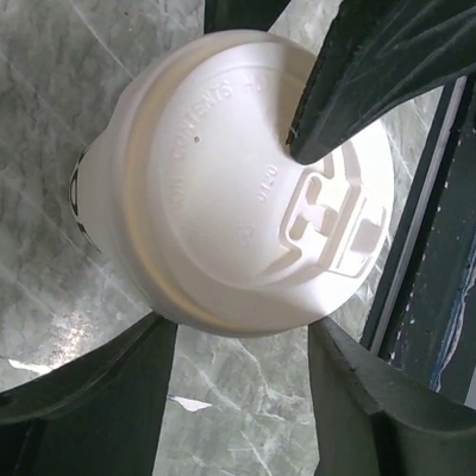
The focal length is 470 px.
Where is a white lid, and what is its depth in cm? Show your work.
Pixel: (254, 242)
Opposite edges: (252, 335), (259, 34)
Apparent size = √((259 − 252)² + (335 − 34)²) = 301 px
True size ≈ 7.8 cm
Depth = focal length × true size ÷ apparent size = 470 × 7.8 ÷ 301 = 12.2 cm
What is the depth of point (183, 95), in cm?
11.0
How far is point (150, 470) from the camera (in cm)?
12.4
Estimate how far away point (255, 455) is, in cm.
29.0
